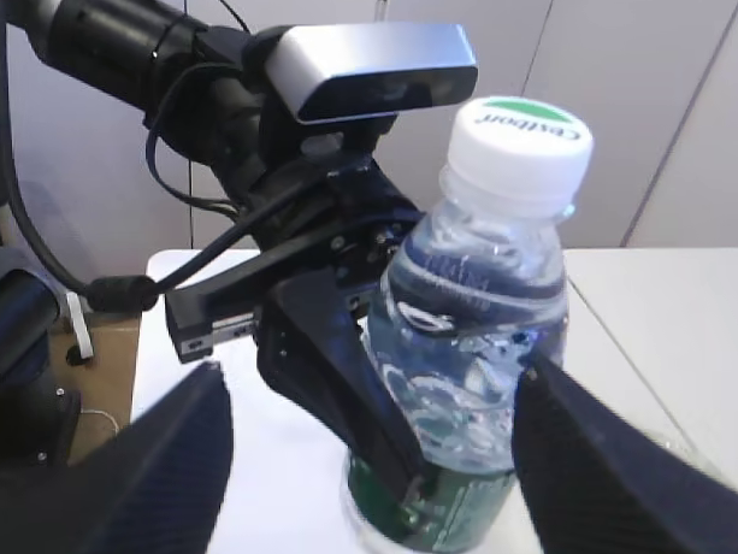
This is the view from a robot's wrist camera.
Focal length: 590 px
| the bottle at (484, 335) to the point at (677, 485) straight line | 11 centimetres. |
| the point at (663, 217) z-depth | 158 centimetres. |
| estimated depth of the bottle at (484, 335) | 19 centimetres. |
